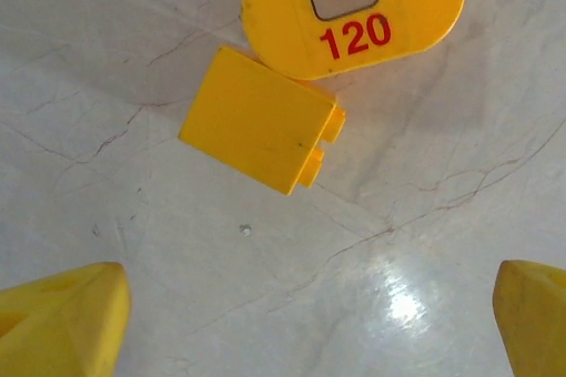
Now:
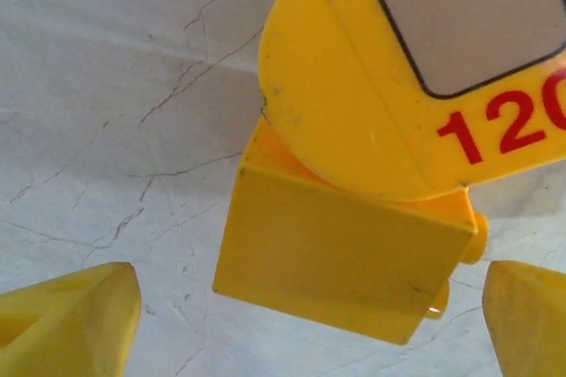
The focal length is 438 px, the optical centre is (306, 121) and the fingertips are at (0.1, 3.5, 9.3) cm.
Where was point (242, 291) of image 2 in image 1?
[195, 138]
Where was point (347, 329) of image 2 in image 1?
[253, 177]
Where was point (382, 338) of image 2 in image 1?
[273, 187]
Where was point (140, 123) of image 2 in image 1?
[149, 64]
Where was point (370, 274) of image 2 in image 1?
[274, 130]
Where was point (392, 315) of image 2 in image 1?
[283, 165]
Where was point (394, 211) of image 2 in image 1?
[294, 84]
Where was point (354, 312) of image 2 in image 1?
[260, 161]
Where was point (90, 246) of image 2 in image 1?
[72, 160]
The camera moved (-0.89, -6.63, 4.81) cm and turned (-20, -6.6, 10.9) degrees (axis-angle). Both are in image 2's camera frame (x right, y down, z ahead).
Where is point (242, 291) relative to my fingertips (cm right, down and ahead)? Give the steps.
In image 1: (195, 138)
Lens distortion: small
Corrected for the turn = (195, 138) rotated by (20, 6.6, -10.9) degrees = (235, 0)
Disparity in y = 0 - 291 = -291 px
Pixels from centre = 0 - 121 = -121 px
Depth = (focal length × move down - pixels from centre × move ahead) / disparity = (438 × (-6.63) - (-121) × 4.81) / (-291) = (-2903.94 - (-582.01)) / (-291) = -2321.93 / (-291) = 8.0 cm
Right of the camera = (x - centre x) × depth / focal length = (242 - 306) × 8.0 / 438 = -1.2 cm
Down from the camera = (y - centre y) × depth / focal length = (291 - 121) × 8.0 / 438 = 3.1 cm
From the fingertips = (right, down, depth) - fingertips = (-1.2, 3.1, 8.0) - (0.1, 3.5, 9.3) = (-1.3, -0.4, -1.3) cm
Between the fingers? yes
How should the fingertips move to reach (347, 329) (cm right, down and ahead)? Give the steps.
In image 1: (253, 177)
Lens distortion: small
Corrected for the turn = (253, 177) rotated by (20, 6.6, -10.9) degrees = (300, 27)
Disparity in y = 27 - 329 = -302 px
Pixels from centre = 27 - 121 = -94 px
Depth = (focal length × move down - pixels from centre × move ahead) / disparity = (438 × (-6.63) - (-94) × 4.81) / (-302) = (-2903.94 - (-452.14)) / (-302) = -2451.8 / (-302) = 8.1 cm
Right of the camera = (x - centre x) × depth / focal length = (347 - 306) × 8.1 / 438 = 0.8 cm
Down from the camera = (y - centre y) × depth / focal length = (329 - 121) × 8.1 / 438 = 3.8 cm
From the fingertips = (right, down, depth) - fingertips = (0.8, 3.8, 8.1) - (0.1, 3.5, 9.3) = (0.7, 0.3, -1.2) cm
Between the fingers? yes
